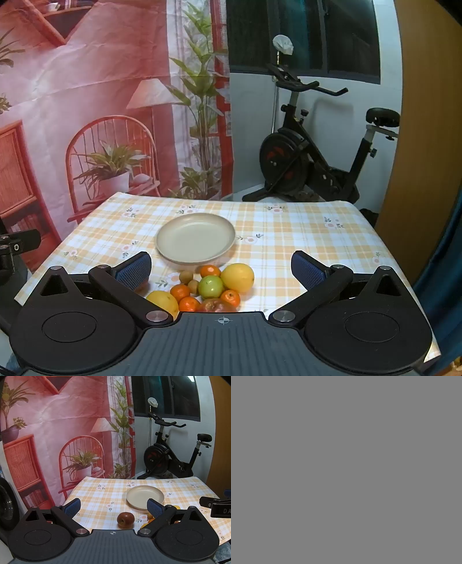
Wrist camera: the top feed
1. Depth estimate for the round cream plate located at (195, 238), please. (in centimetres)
54.1 centimetres.
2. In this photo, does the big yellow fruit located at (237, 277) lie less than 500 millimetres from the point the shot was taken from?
Yes.
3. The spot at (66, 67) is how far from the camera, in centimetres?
50.8 centimetres.
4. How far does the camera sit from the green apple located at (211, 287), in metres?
0.366 metres.
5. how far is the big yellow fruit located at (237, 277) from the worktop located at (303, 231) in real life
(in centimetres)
26.6 centimetres.
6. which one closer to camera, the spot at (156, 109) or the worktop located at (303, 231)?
The worktop located at (303, 231).
